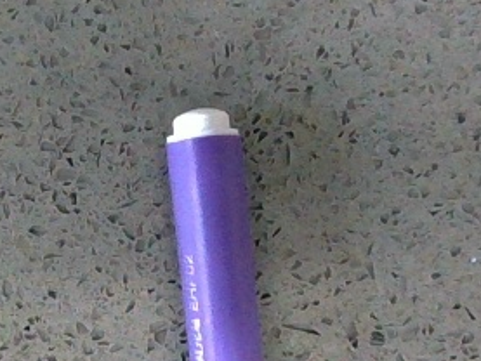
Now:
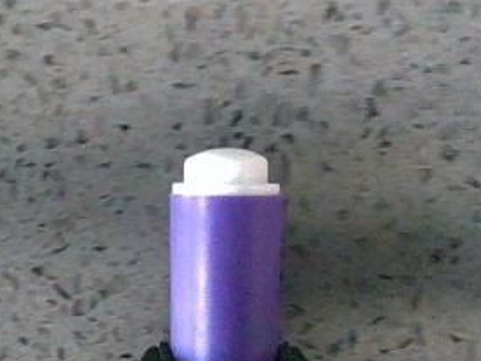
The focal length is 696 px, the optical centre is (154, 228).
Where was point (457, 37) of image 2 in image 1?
[401, 74]
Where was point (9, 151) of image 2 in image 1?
[96, 133]
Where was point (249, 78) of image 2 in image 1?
[265, 92]
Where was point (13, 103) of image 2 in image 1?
[100, 98]
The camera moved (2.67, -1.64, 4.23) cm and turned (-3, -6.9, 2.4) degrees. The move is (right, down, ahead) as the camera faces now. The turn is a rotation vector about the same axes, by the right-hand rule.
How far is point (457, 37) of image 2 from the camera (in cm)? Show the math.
Match in image 1: (401, 74)
Lens distortion: small
With the camera's turn undone = (401, 74) rotated by (3, 6.9, -2.4) degrees = (496, 13)
Shift in x = 496 - 457 = 39 px
Pixels from centre = 496 - 154 = 342 px
Depth = (focal length * move right - pixels from centre * move ahead) / shift = (696 * 2.67 - 342 * 4.23) / 39 = (1858.32 - 1446.66) / 39 = 411.66 / 39 = 10.6 cm
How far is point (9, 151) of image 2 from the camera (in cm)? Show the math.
Match in image 1: (96, 133)
Lens distortion: small
With the camera's turn undone = (96, 133) rotated by (3, 6.9, -2.4) degrees = (175, 97)
Shift in x = 175 - 9 = 166 px
Pixels from centre = 175 - 154 = 21 px
Depth = (focal length * move right - pixels from centre * move ahead) / shift = (696 * 2.67 - 21 * 4.23) / 166 = (1858.32 - 88.83) / 166 = 1769.49 / 166 = 10.7 cm
